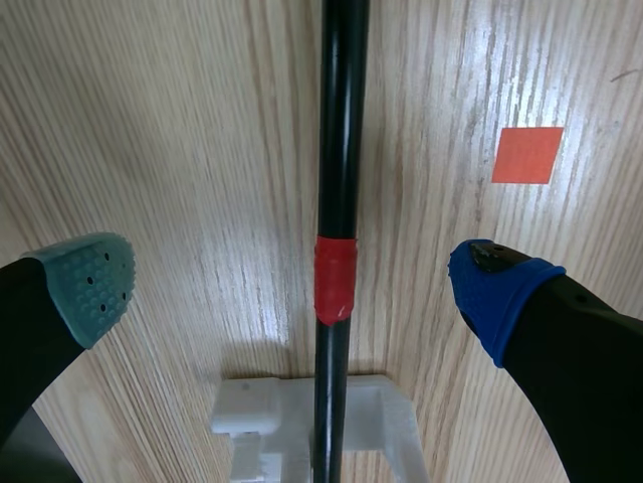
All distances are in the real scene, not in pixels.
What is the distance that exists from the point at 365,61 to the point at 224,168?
5.5 centimetres

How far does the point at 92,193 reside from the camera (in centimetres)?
12.8

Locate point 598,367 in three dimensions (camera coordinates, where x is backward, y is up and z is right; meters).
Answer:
(-0.065, -0.022, 0.046)

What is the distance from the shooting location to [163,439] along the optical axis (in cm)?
19.5

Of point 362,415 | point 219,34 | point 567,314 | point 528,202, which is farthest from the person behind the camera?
point 362,415

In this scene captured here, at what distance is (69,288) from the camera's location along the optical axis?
86mm

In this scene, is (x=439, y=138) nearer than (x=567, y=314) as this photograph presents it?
No

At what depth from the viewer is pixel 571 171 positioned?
128 mm

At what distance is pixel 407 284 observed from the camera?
15.1cm

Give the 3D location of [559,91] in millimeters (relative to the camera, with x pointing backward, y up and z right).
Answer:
(-115, 44, 69)

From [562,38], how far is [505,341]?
85 millimetres

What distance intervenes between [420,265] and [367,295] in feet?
0.078

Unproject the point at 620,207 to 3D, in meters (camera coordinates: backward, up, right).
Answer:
(-0.135, 0.011, 0.102)

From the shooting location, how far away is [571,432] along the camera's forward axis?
2.81 inches

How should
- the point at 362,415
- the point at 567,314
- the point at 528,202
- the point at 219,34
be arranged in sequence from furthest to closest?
the point at 362,415 → the point at 528,202 → the point at 219,34 → the point at 567,314

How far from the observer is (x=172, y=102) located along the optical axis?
115 millimetres

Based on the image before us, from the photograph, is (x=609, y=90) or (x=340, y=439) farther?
(x=340, y=439)

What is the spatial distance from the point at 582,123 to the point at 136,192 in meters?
0.144

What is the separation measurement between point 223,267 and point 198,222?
0.064 ft

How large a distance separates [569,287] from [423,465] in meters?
0.104

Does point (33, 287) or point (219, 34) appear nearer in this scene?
point (33, 287)

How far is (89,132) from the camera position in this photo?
4.66 inches

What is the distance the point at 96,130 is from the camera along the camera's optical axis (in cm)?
11.8
